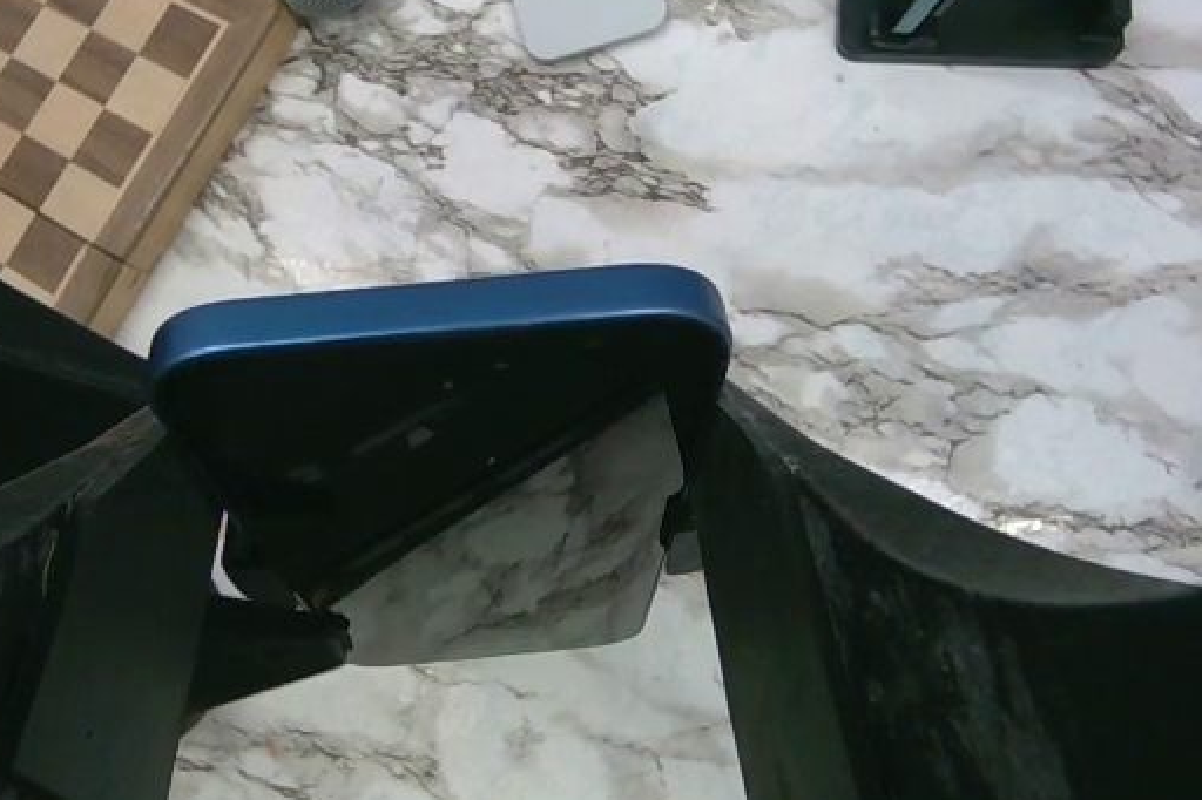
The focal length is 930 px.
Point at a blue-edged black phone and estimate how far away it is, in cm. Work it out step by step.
Location: (447, 458)
Endpoints: (217, 491), (692, 448)
Size in the image = √((692 − 217)² + (491 − 448)²) = 477 px
Real size ≈ 6.9 cm
Depth = focal length × real size ÷ size in the image = 930 × 6.9 ÷ 477 = 13.5 cm
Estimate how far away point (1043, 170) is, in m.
0.38
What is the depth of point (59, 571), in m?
0.09
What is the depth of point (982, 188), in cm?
38.6
